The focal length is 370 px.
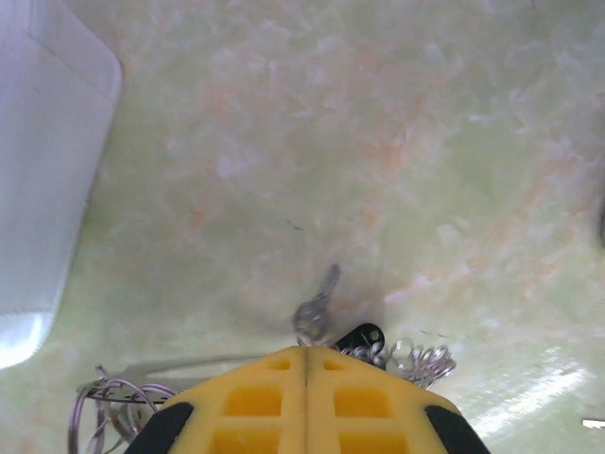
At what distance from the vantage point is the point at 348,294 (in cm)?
25.6

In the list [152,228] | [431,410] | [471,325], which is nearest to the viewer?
[431,410]

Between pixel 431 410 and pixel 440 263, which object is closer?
pixel 431 410

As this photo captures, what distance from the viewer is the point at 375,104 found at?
0.899 feet

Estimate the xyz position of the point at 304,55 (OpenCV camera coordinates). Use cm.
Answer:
(0.2, -13.1, 28.2)

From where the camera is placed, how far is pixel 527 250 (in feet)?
0.834

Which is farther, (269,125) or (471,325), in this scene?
(269,125)

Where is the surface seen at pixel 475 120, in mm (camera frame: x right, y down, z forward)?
(126, -77, 269)

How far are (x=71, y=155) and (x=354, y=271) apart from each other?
0.671ft

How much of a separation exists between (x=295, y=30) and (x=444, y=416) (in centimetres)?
29.1

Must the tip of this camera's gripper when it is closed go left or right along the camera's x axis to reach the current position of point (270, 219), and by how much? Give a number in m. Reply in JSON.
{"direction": "left", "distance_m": 0.024}

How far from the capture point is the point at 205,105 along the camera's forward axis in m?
0.281

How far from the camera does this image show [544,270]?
0.252m

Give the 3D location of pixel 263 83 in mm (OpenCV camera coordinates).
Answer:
(-30, -108, 281)

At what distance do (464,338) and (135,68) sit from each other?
0.313 metres

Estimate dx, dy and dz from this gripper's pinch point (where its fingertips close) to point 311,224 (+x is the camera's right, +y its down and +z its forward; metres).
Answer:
(0.005, -0.031, 0.169)

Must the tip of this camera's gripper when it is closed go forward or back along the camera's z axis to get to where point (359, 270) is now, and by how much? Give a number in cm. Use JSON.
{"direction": "forward", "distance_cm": 16.3}

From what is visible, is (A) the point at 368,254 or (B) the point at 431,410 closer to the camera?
(B) the point at 431,410

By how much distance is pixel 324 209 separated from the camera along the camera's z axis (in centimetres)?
26.5

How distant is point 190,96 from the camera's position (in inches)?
11.11

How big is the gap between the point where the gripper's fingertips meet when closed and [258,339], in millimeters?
169

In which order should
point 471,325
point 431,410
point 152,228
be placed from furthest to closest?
point 152,228 → point 471,325 → point 431,410

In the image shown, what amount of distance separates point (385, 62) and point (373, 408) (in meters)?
0.263

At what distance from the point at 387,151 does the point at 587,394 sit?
207mm

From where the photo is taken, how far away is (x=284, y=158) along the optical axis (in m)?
0.272

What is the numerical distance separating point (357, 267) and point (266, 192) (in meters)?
0.084

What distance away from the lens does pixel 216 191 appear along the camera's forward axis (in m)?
0.271
